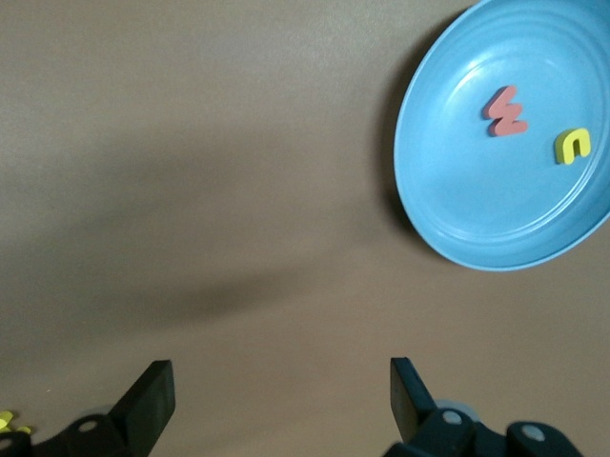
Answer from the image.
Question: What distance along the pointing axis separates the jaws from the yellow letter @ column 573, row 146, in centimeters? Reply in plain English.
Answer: The remaining forward travel before the fingers are even with the yellow letter @ column 573, row 146 is 13.1 centimeters.

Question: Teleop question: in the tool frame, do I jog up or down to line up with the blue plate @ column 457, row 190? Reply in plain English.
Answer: In the gripper's frame, pointing straight at the blue plate @ column 457, row 190 requires the gripper to move up.

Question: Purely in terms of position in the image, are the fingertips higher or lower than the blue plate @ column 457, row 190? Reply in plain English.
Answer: The fingertips are lower in the image.

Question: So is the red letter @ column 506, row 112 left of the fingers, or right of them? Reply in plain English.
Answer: Measured against the claw, the red letter @ column 506, row 112 lies right.

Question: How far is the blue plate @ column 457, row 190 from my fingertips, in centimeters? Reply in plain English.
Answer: The gap between the jaw tips and the blue plate is about 19.5 centimeters.

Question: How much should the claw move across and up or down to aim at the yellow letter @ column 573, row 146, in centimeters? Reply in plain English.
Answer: The in-plane displacement between the gripper axis and the yellow letter @ column 573, row 146 amounts to 21.9 centimeters to the right and 11.0 centimeters up.

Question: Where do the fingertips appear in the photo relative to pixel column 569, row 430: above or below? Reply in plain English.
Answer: The fingertips appear above pixel column 569, row 430 in the photo.

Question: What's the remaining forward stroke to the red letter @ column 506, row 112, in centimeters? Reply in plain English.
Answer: The red letter @ column 506, row 112 lies ahead of the gripper tips, along the gripper axis, by 11.1 centimeters.

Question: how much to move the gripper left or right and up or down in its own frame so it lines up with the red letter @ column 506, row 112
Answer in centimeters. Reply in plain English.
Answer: In gripper coordinates, pointing the fingers straight at the red letter @ column 506, row 112 calls for a shift of 15.4 centimeters to the right and 13.1 centimeters up.

